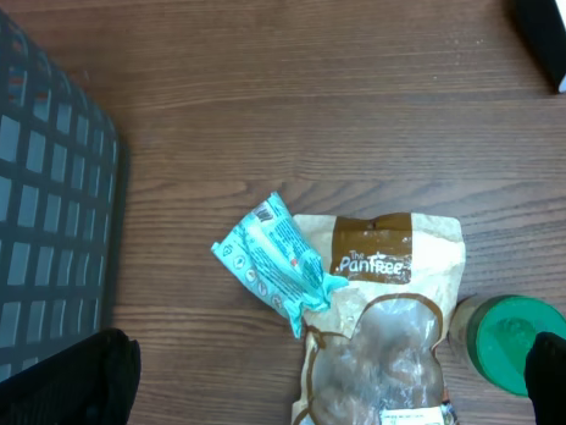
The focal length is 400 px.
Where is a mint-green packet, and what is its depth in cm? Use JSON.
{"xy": [265, 253], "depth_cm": 33.5}
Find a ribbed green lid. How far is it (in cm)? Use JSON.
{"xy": [511, 316], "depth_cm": 26.6}
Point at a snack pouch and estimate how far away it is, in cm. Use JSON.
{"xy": [373, 387], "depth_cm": 30.9}
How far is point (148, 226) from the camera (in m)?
0.39
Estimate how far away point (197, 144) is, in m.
0.40
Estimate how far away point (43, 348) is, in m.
0.27
